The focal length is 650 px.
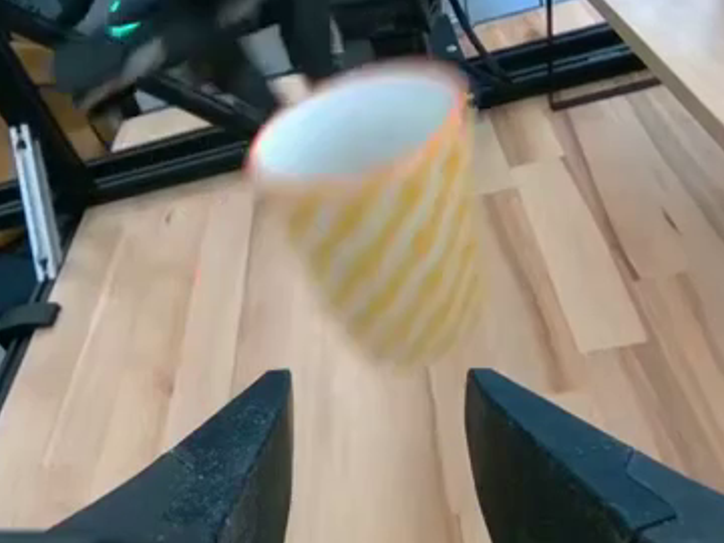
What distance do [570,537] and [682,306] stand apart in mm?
392

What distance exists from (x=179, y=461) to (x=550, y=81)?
2.046 feet

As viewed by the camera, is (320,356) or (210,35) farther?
(320,356)

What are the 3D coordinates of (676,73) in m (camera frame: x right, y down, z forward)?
(0.162, -0.102, 0.345)

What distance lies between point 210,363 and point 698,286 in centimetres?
33.9

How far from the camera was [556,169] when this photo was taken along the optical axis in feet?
1.79

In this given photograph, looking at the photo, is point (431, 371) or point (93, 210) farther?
point (93, 210)

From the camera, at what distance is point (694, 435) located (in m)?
0.36

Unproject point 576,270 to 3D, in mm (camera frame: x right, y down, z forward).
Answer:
(149, 0, 462)

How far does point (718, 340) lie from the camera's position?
0.40m

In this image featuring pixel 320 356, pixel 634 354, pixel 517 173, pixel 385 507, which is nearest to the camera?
pixel 385 507

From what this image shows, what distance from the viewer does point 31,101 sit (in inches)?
23.71

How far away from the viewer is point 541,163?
0.56 m

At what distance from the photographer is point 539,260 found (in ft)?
1.56

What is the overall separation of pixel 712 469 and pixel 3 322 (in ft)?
1.80

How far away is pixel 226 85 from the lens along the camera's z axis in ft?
0.96

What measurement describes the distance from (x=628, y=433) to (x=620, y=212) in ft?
0.62

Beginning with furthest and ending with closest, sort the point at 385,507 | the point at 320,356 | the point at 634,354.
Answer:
the point at 320,356
the point at 634,354
the point at 385,507

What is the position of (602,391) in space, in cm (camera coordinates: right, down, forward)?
(14.1, 7.1, 38.9)

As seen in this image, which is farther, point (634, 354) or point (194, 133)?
point (194, 133)

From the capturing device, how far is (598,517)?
65mm

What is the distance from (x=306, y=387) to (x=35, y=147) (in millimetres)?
392

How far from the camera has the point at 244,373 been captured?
0.46 meters
